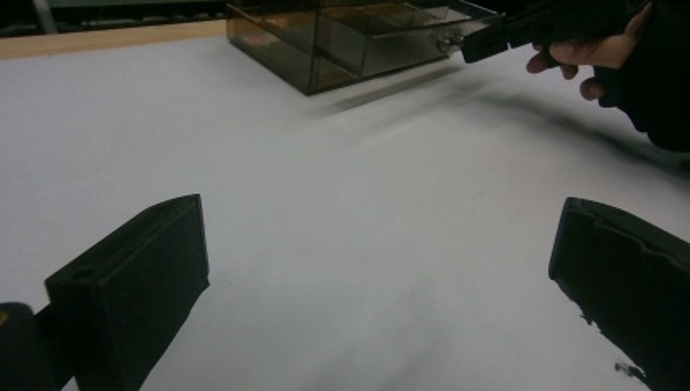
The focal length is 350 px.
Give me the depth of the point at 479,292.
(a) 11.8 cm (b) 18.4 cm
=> (b)
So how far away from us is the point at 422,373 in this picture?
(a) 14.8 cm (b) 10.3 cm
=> (a)
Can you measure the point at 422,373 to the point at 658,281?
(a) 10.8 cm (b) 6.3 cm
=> (a)
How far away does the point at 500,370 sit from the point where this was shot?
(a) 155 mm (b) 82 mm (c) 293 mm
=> (a)
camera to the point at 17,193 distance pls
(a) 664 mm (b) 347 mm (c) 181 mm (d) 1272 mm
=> (c)
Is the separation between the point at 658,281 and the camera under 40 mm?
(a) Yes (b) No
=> (b)
